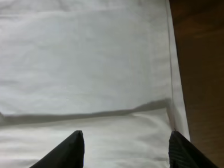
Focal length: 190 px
- Which is closer to where the photo was taken from, the point at [18, 132] or the clothes at [60, 61]? Tell me briefly.
- Going with the clothes at [60, 61].
- Could you estimate how far the point at [23, 125] is from the camera? Answer in a sentence.
- It's roughly 9.5in from the lens.
- Between the point at [51, 116] and the point at [195, 9], which is further from where the shot was taken? Tell me briefly.
- The point at [51, 116].
- Which of the two, the point at [42, 2] or the point at [170, 3], is further from the camera? Answer in a sentence.
- That would be the point at [42, 2].
